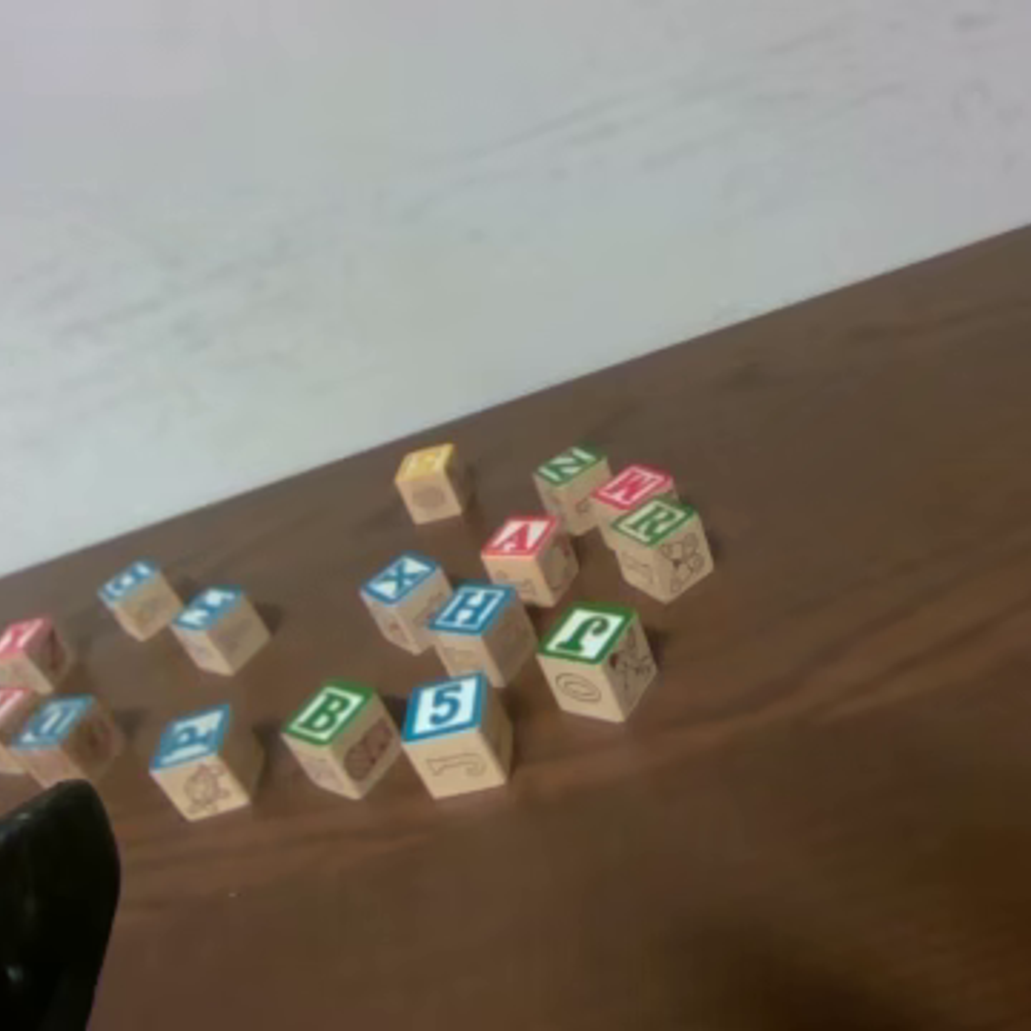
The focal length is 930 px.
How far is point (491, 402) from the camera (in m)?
0.626
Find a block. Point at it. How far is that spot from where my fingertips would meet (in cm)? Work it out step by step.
Where the fingertips would meet: at (562, 852), depth ≈ 9.5 cm
Block: at (339, 731), depth ≈ 34.4 cm
Ahead = object depth − fingertip depth = 34.4 − 9.5 = 24.9 cm
Right of the fingertips ≈ -8.3 cm
Down from the fingertips ≈ 4.7 cm
Distance = √(ahead² + right² + down²) = √(24.9² + (-8.3)² + 4.7²) = 26.7 cm
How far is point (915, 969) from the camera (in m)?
0.237
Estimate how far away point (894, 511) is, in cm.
39.5
